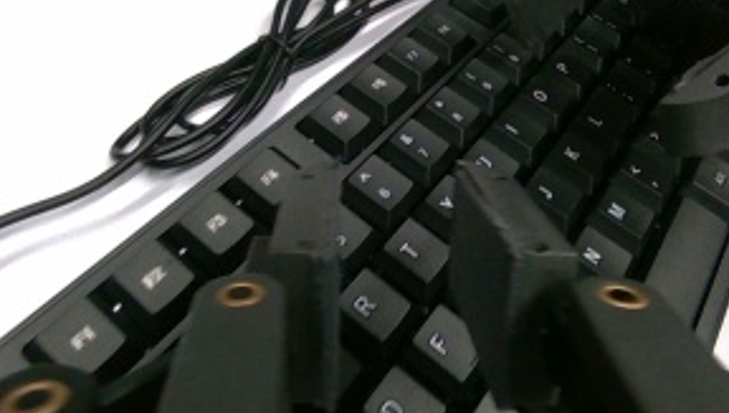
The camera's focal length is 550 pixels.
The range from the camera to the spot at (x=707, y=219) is 16.3cm.
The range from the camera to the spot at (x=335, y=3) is 21.0cm.
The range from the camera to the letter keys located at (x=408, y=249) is 13.9cm.
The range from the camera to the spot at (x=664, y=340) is 6.2cm.
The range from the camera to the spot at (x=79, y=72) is 18.0cm.
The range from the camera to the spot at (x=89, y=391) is 5.9cm.
